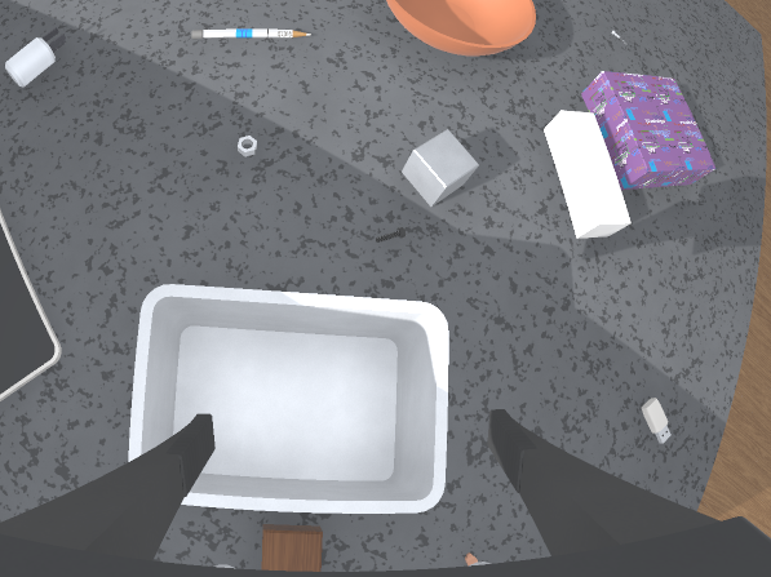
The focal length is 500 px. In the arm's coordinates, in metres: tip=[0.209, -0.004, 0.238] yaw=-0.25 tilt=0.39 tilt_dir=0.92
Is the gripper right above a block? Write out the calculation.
Block: at (292, 547)
Spot straight below the gripper: (309, 424)
Offset right in the image ~ -0.012 m
Offset up in the image ~ -0.076 m
Image right, in the arm's axes = (cos(yaw), sin(yaw)) = (cos(-0.25), sin(-0.25)) = (0.969, -0.247)
Image up, in the arm's axes = (-sin(yaw), cos(yaw)) = (0.247, 0.969)
Move = offset right * image right + offset up * image up = -0.012 * (0.969, -0.247) + (-0.076) * (0.247, 0.969) = (-0.030, -0.071) m
New position = tip + move = (0.209, -0.004) + (-0.030, -0.071) = (0.179, -0.075) m
Distance to move = sqrt((-0.030)**2 + (-0.071)**2) = 0.077 m
Lined up (within 0.02 m)? 0.077 >= 0.02, so no
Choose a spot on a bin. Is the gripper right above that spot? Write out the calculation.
Bin: at (297, 396)
Spot straight below the gripper: (309, 424)
Offset right in the image ~ -0.008 m
Offset up in the image ~ 0.018 m
Image right, in the arm's axes = (cos(yaw), sin(yaw)) = (cos(-0.25), sin(-0.25)) = (0.969, -0.247)
Image up, in the arm's axes = (-sin(yaw), cos(yaw)) = (0.247, 0.969)
Move = offset right * image right + offset up * image up = -0.008 * (0.969, -0.247) + 0.018 * (0.247, 0.969) = (-0.003, 0.019) m
New position = tip + move = (0.209, -0.004) + (-0.003, 0.019) = (0.206, 0.015) m
Distance to move = sqrt((-0.003)**2 + 0.019**2) = 0.019 m
Lined up (within 0.02 m)? 0.019 < 0.02, so yes
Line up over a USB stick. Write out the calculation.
USB stick: at (656, 420)
Spot straight below the gripper: (309, 424)
Offset right in the image ~ 0.273 m
Offset up in the image ~ -0.013 m
Image right, in the arm's axes = (cos(yaw), sin(yaw)) = (cos(-0.25), sin(-0.25)) = (0.969, -0.247)
Image up, in the arm's axes = (-sin(yaw), cos(yaw)) = (0.247, 0.969)
Move = offset right * image right + offset up * image up = 0.273 * (0.969, -0.247) + (-0.013) * (0.247, 0.969) = (0.261, -0.080) m
New position = tip + move = (0.209, -0.004) + (0.261, -0.080) = (0.470, -0.084) m
Distance to move = sqrt(0.261**2 + (-0.080)**2) = 0.273 m
Lined up to begin with (within 0.02 m)? 0.273 >= 0.02, so no
